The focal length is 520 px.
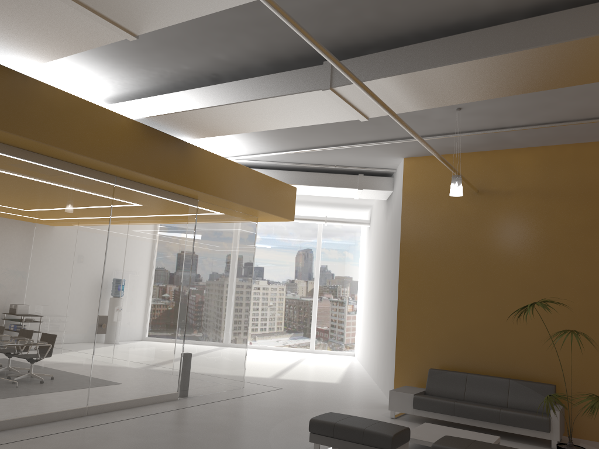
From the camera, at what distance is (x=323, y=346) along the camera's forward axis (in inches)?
677

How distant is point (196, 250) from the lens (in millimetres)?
8772

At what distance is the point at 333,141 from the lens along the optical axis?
908cm

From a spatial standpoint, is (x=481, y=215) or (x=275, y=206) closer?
(x=481, y=215)

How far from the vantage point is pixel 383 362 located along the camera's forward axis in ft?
34.9

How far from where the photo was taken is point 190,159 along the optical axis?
7967 mm

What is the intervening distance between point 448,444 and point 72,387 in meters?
4.72

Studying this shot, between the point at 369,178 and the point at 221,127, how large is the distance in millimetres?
4467

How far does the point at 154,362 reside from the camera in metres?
7.96

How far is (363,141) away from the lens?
353 inches

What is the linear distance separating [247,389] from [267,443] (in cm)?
360

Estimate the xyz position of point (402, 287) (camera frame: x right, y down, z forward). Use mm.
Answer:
(1866, 1136, 9374)

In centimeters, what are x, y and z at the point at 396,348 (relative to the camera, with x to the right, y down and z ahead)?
(174, 221, 926)

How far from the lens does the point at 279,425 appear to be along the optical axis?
7.12 metres

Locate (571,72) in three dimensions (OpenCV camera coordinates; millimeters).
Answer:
(2607, -1457, 4978)

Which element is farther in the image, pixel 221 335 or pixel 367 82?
pixel 221 335

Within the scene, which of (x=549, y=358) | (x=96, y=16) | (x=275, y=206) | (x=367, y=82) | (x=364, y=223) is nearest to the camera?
(x=96, y=16)

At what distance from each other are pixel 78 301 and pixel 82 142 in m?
2.10

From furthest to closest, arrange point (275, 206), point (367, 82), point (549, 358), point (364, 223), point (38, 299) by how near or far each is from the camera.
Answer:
1. point (364, 223)
2. point (275, 206)
3. point (549, 358)
4. point (38, 299)
5. point (367, 82)

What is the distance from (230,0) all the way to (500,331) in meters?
6.68

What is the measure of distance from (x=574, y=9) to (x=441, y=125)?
3509mm

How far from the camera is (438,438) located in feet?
21.2
